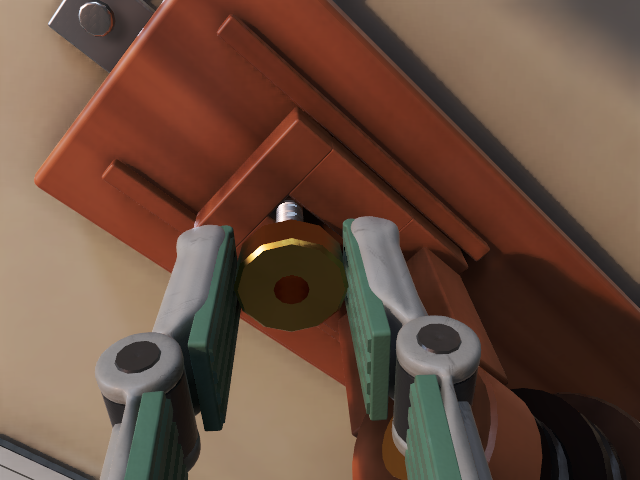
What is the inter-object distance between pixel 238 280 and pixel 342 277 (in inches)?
0.98

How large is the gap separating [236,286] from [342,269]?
26 mm

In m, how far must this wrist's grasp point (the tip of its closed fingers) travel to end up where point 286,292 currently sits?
0.009

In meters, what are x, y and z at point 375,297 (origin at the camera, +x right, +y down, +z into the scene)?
(0.011, 0.012, 0.114)

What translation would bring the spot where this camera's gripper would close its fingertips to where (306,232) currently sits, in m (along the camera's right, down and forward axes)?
(0.004, -0.015, 0.001)

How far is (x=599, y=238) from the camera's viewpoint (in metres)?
0.223

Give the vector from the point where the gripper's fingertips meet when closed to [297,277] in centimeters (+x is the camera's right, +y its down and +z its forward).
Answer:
(0.1, -0.3, 1.4)

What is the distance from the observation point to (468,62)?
0.184 m

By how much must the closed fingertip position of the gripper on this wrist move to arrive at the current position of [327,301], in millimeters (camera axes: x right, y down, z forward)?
(9, 2, 5)

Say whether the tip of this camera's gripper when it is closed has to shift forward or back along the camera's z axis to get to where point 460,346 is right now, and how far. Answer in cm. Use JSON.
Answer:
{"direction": "back", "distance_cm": 3.6}

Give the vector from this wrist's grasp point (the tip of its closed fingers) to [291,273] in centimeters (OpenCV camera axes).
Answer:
(0.0, -0.5, 0.0)

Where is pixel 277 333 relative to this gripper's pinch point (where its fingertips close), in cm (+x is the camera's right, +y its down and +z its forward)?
(-0.9, 2.1, 7.4)

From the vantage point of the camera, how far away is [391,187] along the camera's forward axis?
177 mm

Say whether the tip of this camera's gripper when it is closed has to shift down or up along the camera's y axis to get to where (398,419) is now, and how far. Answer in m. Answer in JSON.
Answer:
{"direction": "down", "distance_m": 0.021}

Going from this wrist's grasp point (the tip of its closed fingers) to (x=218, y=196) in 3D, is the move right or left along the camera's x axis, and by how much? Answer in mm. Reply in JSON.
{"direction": "left", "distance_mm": 24}

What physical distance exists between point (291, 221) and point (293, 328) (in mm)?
28

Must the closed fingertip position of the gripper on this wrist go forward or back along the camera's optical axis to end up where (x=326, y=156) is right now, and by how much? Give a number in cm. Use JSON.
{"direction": "forward", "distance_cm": 2.7}

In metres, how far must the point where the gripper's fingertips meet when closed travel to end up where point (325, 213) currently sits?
0.043

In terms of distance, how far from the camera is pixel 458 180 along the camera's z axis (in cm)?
18.2

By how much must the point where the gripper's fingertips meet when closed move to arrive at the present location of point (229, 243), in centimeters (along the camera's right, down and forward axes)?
(-1.5, -1.2, 0.2)
